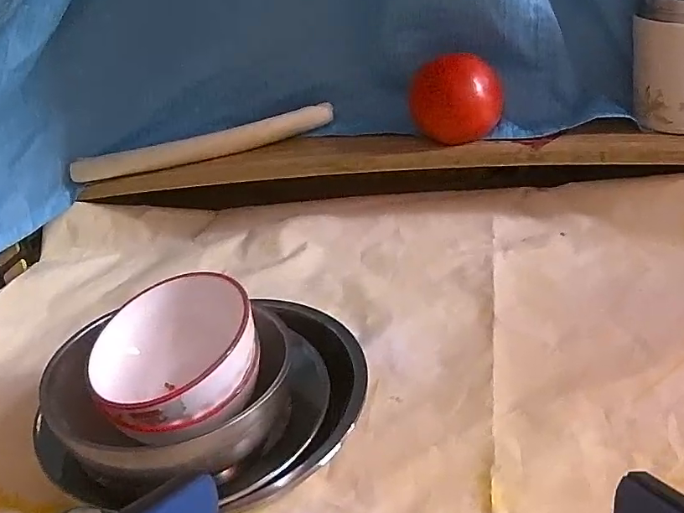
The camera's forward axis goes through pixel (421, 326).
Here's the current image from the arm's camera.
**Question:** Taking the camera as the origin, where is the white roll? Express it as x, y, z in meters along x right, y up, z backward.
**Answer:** [-0.181, 0.150, -0.478]

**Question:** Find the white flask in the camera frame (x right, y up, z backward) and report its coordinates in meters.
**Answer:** [0.192, 0.201, -0.414]

